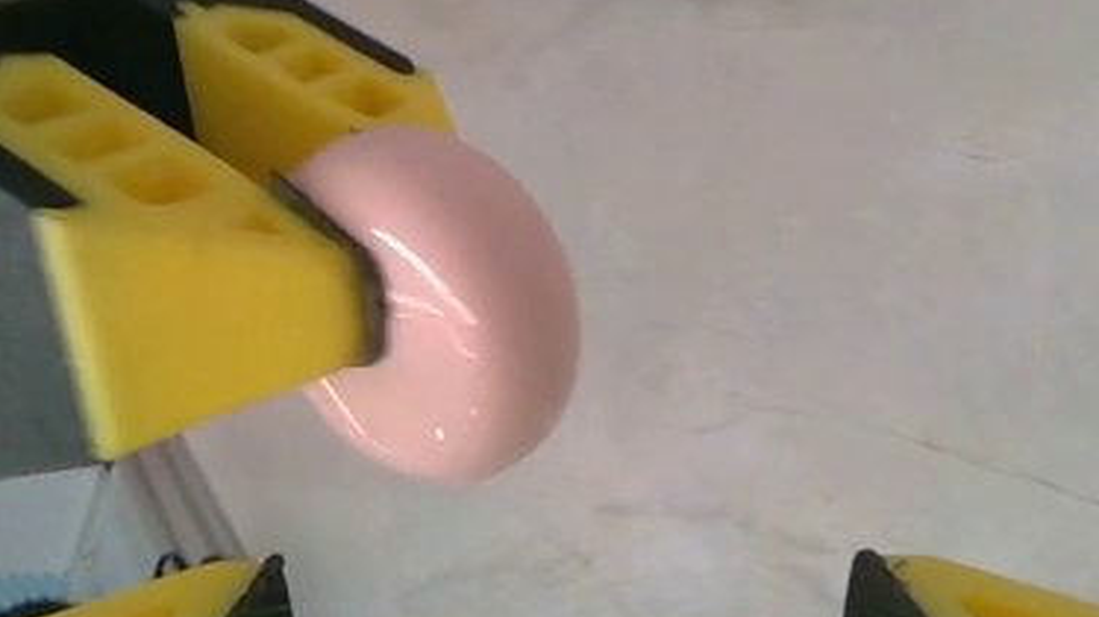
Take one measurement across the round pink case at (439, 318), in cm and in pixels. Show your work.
Real span ≈ 4.7 cm
Endpoints: (423, 129), (454, 483)
Apparent span = √((454 - 423)² + (483 - 129)²) = 355 px
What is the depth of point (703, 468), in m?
0.377
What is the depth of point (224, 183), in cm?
15.0
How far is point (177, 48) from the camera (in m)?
0.189
